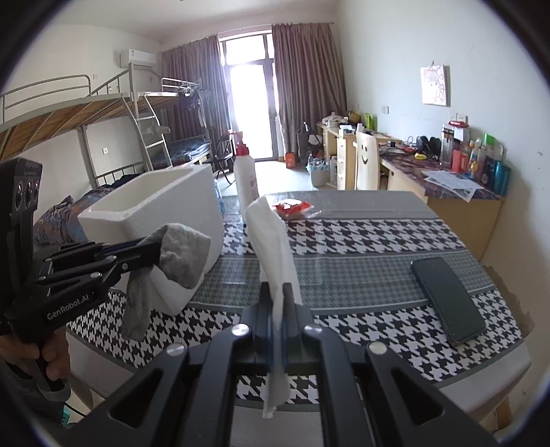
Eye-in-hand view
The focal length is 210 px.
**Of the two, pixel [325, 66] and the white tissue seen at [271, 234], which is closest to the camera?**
the white tissue seen at [271, 234]

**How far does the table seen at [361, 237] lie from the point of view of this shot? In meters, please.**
0.378 m

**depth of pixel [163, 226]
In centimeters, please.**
15.9 cm

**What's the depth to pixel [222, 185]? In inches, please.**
116.1 in

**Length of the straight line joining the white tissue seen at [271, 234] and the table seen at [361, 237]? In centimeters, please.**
30.2 cm

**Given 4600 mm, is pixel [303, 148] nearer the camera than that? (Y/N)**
Y

